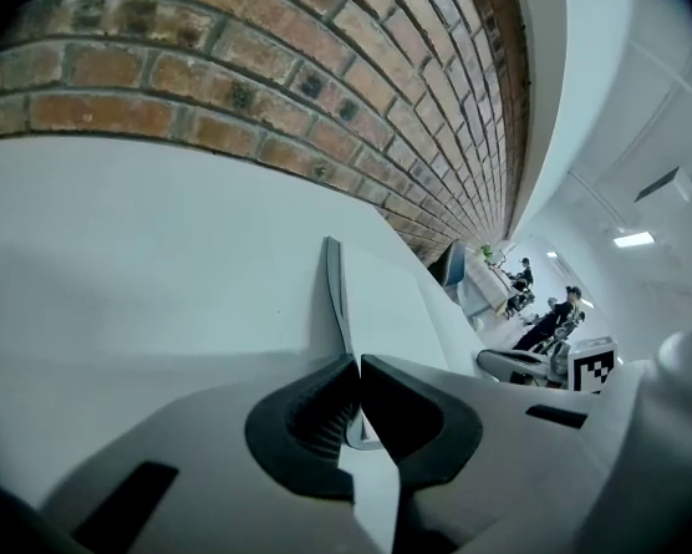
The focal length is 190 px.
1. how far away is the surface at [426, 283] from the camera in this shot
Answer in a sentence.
The depth is 347 mm.
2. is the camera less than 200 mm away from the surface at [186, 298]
Yes
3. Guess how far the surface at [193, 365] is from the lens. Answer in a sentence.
The surface at [193, 365] sits about 86 mm away.
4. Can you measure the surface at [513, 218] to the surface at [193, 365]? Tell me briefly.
Roughly 3157 mm.
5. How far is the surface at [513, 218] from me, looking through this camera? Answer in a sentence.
It's roughly 1980 mm from the lens.
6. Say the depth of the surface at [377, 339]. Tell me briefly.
Roughly 173 mm.
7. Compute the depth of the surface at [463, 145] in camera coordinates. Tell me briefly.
Depth: 460 mm.
